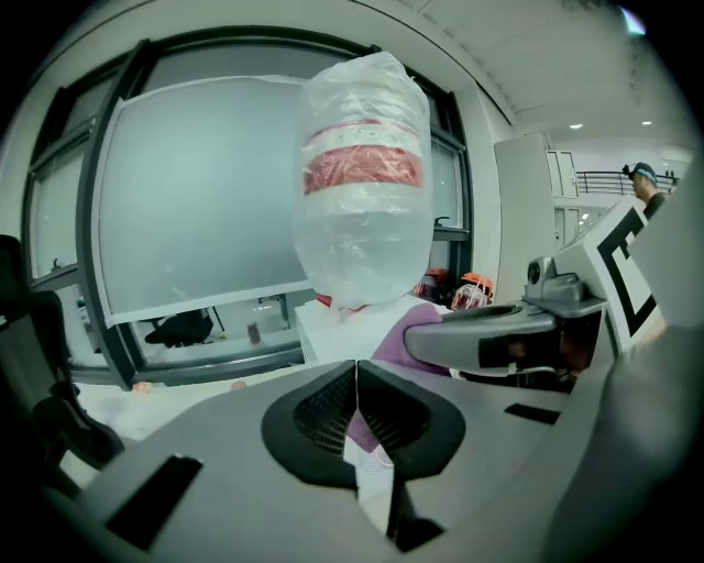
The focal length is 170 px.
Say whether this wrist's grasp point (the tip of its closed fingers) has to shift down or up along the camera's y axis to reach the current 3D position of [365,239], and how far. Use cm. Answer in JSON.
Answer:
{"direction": "up", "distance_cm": 10.8}

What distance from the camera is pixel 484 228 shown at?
1.17 m

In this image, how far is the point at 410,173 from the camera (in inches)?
8.12

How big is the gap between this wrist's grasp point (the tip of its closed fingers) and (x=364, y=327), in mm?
159

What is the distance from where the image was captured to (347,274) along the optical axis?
0.22 metres

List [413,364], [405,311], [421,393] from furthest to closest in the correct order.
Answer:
[405,311] → [413,364] → [421,393]

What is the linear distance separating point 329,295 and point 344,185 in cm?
15.4

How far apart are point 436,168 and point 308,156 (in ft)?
4.38

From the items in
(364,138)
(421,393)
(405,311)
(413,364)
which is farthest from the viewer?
(405,311)

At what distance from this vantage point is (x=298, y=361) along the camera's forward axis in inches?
31.69

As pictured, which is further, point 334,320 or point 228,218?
point 228,218

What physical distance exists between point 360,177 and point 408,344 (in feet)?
0.66

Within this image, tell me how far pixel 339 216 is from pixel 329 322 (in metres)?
0.19

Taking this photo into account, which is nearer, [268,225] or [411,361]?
[411,361]

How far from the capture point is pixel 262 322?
3.375 ft

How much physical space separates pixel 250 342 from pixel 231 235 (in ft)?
2.27

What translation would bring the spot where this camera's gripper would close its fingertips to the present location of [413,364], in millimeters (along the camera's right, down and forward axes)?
(40, 13, 10)

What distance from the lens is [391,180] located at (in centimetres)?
19.9

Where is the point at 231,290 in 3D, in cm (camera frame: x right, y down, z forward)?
(-56.3, 4.6, 67.0)

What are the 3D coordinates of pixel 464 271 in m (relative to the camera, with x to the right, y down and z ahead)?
(1.031, -0.091, 1.367)

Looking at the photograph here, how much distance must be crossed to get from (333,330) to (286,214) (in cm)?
66.5

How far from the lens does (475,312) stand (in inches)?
5.06

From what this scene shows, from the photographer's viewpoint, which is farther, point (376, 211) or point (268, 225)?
point (268, 225)

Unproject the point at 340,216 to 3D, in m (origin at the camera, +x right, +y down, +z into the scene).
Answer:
(-0.016, -0.084, 0.207)

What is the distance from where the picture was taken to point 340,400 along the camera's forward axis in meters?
0.08

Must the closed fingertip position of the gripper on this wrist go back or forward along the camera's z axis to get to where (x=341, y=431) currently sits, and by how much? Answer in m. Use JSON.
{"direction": "back", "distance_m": 0.029}

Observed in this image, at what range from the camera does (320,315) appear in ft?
1.10
